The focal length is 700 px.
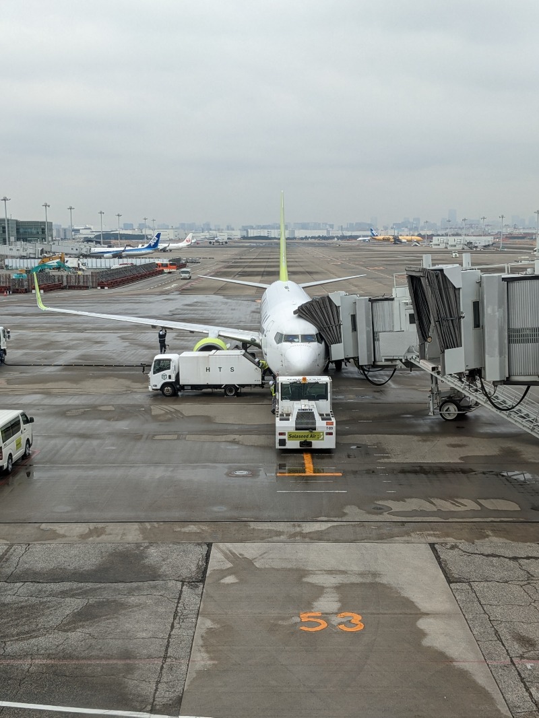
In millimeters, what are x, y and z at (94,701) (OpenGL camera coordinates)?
(-3120, -6113, -12453)

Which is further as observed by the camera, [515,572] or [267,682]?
[515,572]

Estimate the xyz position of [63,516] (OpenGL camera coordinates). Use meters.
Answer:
(-6.28, -4.80, -21.30)

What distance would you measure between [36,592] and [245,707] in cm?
658

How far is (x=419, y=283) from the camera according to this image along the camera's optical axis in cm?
2423

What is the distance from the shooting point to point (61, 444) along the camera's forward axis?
2911cm

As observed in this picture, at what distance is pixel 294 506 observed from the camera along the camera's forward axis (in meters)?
22.0

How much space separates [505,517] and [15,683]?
47.3ft

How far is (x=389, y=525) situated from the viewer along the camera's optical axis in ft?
67.3

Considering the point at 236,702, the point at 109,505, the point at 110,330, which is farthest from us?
the point at 110,330

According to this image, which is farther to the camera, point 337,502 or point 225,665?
point 337,502

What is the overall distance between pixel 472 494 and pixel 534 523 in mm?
2644

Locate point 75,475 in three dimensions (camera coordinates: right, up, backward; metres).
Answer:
(-7.02, -4.20, -25.20)

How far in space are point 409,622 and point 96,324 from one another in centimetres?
6194

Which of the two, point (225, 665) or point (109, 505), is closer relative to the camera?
point (225, 665)

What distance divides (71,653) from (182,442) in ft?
51.2

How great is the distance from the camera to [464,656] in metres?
13.8

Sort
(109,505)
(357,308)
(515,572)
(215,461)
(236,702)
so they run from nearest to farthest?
1. (236,702)
2. (515,572)
3. (109,505)
4. (215,461)
5. (357,308)

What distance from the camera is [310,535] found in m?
19.7

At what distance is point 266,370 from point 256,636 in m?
25.8

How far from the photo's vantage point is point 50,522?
20.8 metres

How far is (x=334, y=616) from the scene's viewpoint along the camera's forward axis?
1539 centimetres

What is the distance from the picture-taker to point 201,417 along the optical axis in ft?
110
